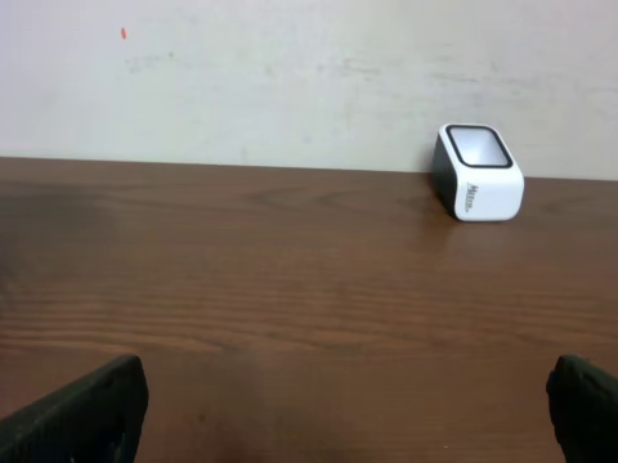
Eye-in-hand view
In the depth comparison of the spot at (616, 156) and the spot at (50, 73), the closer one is the spot at (50, 73).
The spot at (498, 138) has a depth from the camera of 51 cm.
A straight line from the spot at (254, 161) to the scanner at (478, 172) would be 30 cm long.
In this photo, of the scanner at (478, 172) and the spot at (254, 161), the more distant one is the spot at (254, 161).
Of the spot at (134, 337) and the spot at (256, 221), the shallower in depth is the spot at (134, 337).
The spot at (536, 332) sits 34 cm from the camera.
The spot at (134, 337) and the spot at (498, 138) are 46 cm apart.
